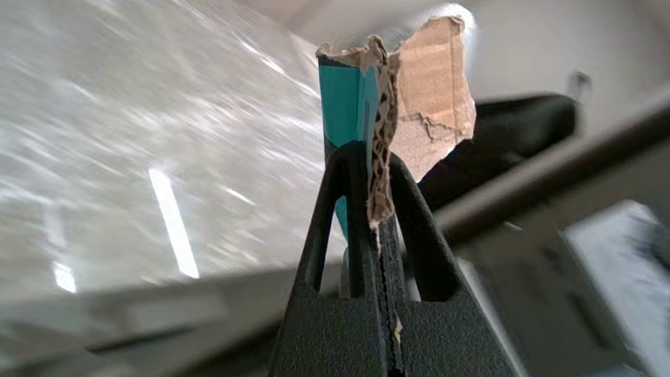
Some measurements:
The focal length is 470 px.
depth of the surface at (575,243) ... 61.9cm
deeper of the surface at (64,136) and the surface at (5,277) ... the surface at (64,136)
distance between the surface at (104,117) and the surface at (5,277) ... 19.0cm
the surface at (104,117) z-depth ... 44.8cm
